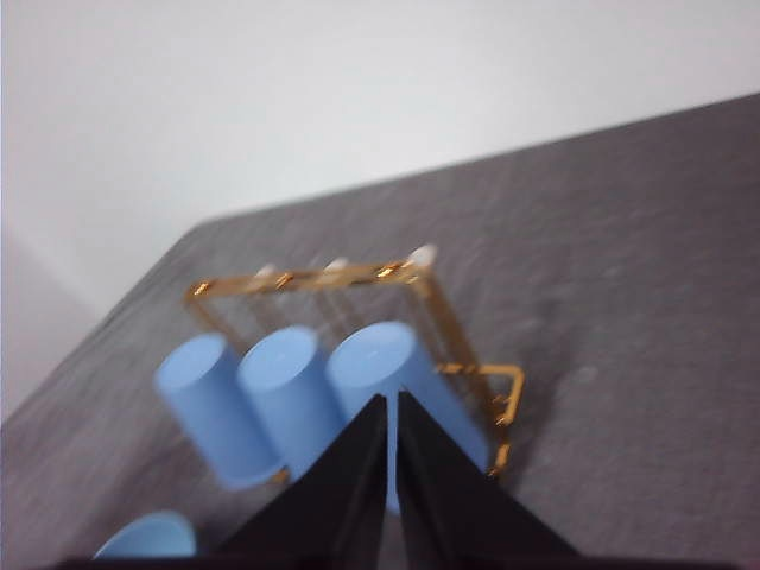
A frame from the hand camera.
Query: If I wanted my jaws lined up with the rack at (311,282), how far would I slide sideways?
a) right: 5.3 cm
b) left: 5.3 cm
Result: b
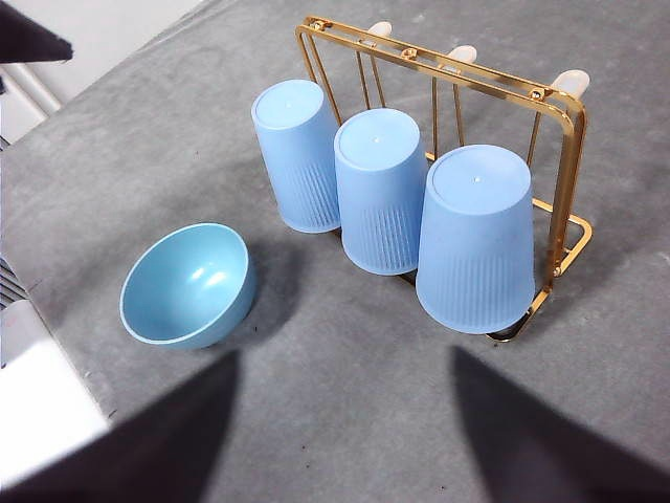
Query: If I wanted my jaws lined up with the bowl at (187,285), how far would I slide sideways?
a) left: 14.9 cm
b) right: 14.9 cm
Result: a
